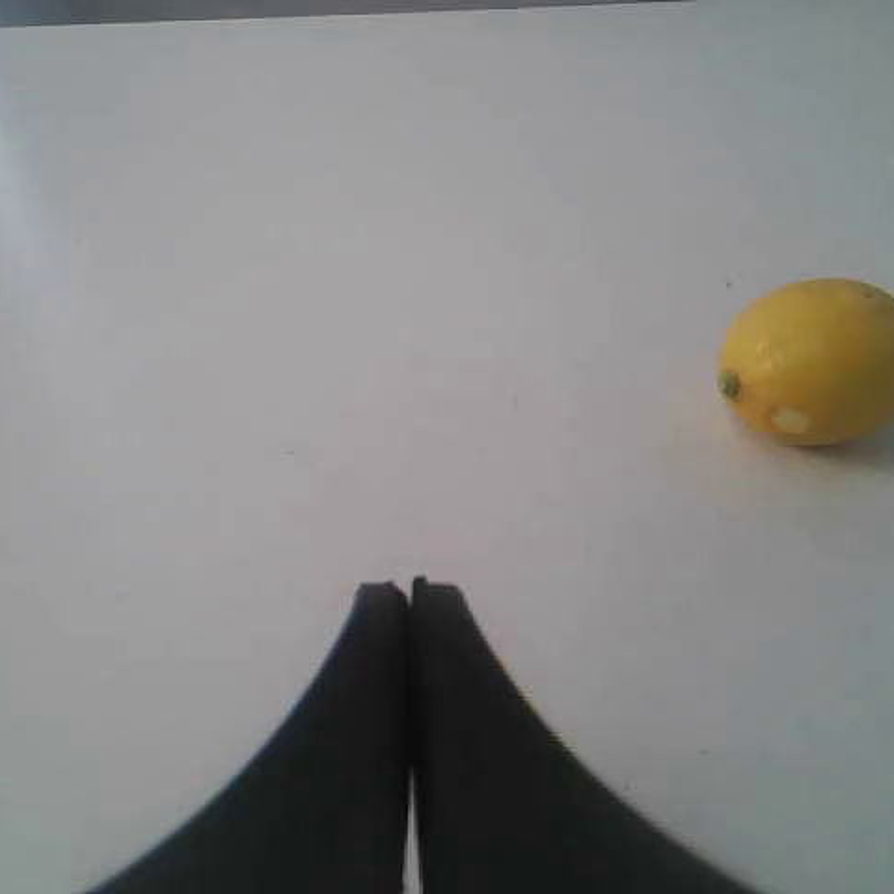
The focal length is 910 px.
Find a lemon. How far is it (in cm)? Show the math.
Location: (822, 360)
Edges: (821, 278), (821, 446)
Apparent size = 446 - 278 = 168 px
Physical size ≈ 5.5 cm
Distance = focal length · physical size / apparent size = 910 · 5.5 / 168 = 29.8 cm
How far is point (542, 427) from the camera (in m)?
0.333
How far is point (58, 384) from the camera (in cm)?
36.0
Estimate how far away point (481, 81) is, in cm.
56.9
